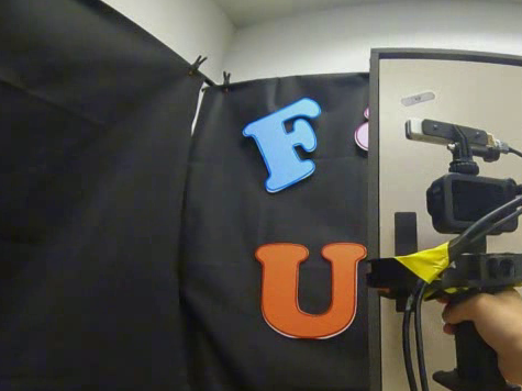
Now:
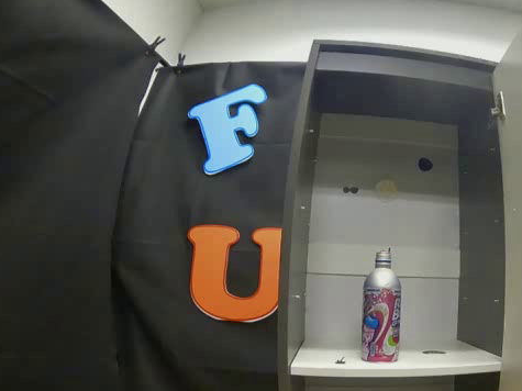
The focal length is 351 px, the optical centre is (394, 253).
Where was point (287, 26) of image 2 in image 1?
[328, 38]
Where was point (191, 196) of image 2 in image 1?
[256, 214]
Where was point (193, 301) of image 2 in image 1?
[265, 320]
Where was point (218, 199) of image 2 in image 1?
[283, 217]
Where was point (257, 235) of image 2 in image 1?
[327, 251]
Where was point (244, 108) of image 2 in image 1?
[300, 123]
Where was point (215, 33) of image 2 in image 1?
[255, 49]
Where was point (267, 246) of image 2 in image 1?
[338, 262]
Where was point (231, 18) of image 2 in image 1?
[268, 32]
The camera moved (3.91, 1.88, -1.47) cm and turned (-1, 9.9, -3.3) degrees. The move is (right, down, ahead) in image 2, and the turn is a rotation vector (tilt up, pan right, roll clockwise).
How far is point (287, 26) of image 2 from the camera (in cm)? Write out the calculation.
In image 1: (328, 38)
Lens distortion: too large to triangulate
Estimated depth ≈ 147.4 cm
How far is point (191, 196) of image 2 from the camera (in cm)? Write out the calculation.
In image 1: (256, 214)
Lens distortion: too large to triangulate
Estimated depth ≈ 89.4 cm
